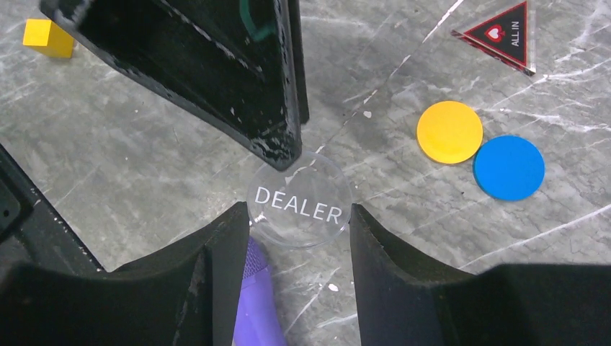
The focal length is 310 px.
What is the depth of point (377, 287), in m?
0.078
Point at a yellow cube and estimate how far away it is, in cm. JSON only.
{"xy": [47, 39], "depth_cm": 27.7}
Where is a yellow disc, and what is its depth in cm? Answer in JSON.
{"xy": [450, 129], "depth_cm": 24.4}
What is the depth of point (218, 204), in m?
0.267
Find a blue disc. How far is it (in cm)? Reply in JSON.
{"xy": [508, 162], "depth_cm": 23.6}
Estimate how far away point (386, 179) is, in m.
0.251
